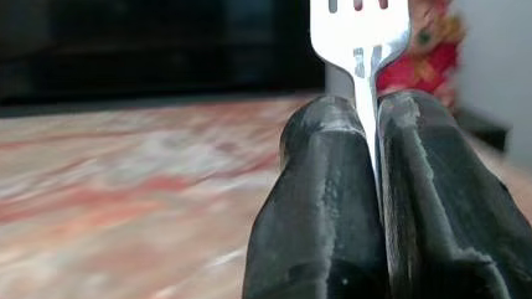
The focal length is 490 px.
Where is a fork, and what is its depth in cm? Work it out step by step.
Position in the image: (354, 40)
Opposite edges: (310, 29), (408, 29)
Span in pixels = 408 − 310 = 98 px
True span ≈ 2.3 cm
Distance = focal length × true span ÷ span in pixels = 490 × 2.3 ÷ 98 = 11.5 cm
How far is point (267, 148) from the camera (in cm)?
66.1
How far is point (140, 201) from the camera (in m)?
0.514
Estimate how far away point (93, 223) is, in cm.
47.1
